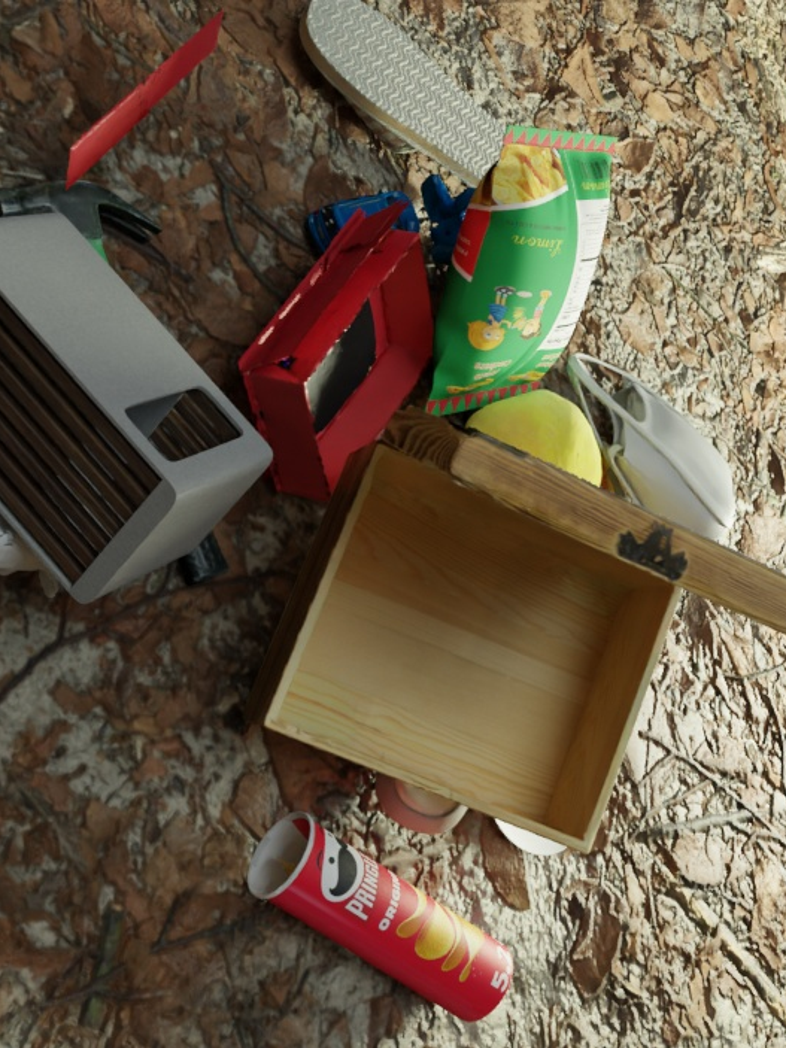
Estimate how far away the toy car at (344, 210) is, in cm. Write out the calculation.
Endpoints: (306, 236), (415, 208)
Physical span ≈ 10.1 cm
Span in the image = √((415 - 306)² + (236 - 208)²) = 113 px
Focal length ≈ 1370 px
Depth = focal length × physical span / span in the image = 1370 × 10.1 / 113 = 122.5 cm
